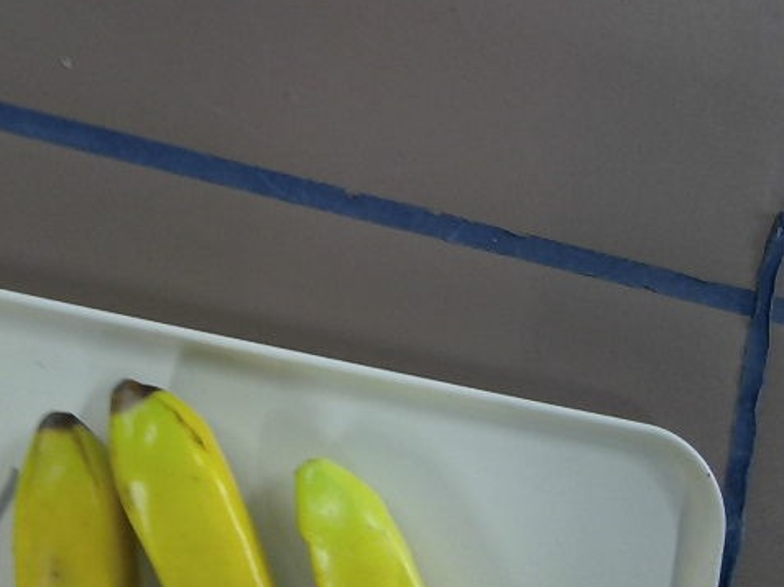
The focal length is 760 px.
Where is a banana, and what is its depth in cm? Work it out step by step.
Position in the image: (71, 535)
Edges: (15, 510), (122, 510)
Size in the image = 122 − 15 = 107 px
Physical size ≈ 3.2 cm
Depth = focal length × physical size ÷ size in the image = 760 × 3.2 ÷ 107 = 22.7 cm
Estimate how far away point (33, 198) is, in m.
0.273
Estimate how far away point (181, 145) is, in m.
0.281
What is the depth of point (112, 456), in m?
0.237
